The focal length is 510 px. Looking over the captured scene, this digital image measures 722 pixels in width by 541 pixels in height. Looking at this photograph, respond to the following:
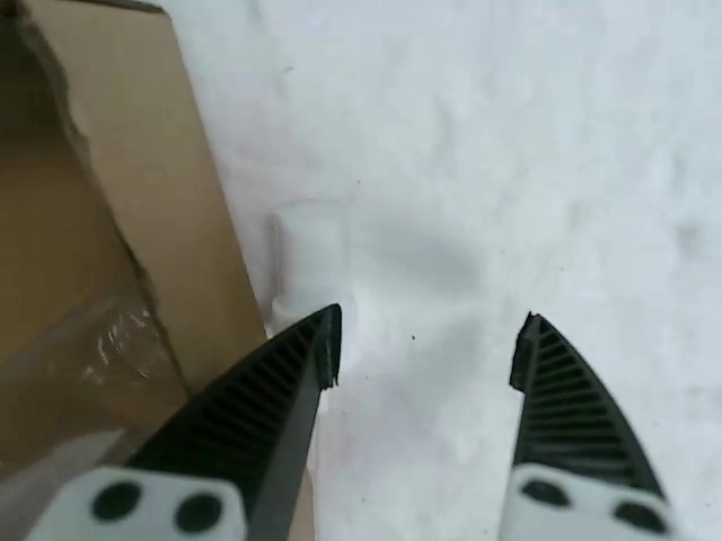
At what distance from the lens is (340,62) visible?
0.129m

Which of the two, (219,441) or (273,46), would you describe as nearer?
(219,441)

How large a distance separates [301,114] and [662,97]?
0.301 ft

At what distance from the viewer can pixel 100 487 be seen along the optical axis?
0.075m

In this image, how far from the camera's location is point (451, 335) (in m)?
0.149

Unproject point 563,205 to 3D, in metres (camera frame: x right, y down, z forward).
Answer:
(0.052, -0.018, 0.138)

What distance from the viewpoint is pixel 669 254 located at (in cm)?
14.0

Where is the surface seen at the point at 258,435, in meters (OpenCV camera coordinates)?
(-0.021, 0.030, 0.093)

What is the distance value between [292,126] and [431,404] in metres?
0.089

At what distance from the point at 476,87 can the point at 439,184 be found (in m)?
0.026

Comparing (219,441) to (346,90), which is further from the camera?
(346,90)

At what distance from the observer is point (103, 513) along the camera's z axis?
71 mm

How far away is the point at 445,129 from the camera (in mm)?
133

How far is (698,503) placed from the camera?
16.1 cm

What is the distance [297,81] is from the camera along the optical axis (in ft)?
0.431

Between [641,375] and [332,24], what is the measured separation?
130 millimetres

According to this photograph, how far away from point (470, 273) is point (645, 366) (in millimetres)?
59

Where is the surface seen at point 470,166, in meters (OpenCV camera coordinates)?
(0.027, -0.028, 0.136)

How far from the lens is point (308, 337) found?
126mm

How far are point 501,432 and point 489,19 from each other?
11.5 cm

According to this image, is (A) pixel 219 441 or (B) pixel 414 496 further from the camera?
(B) pixel 414 496
